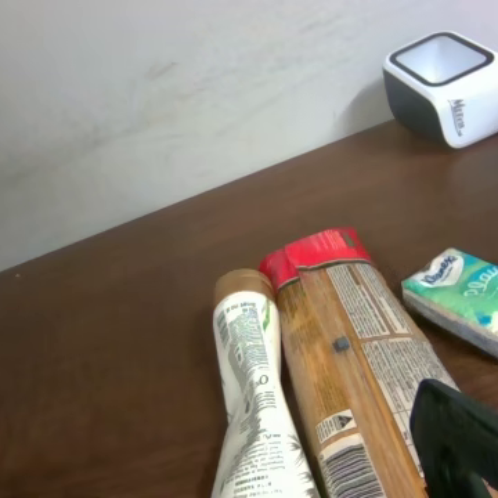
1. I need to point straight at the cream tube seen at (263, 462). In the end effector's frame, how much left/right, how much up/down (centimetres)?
The gripper should go 3.3 centimetres to the right and 11.5 centimetres down.
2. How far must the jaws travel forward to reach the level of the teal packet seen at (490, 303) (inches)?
Close to 5.7 inches.
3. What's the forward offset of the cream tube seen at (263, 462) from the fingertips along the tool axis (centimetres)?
Roughly 7.8 centimetres ahead of the tips.
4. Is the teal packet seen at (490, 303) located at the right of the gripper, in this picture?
yes
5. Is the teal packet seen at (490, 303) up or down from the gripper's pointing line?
It's down.
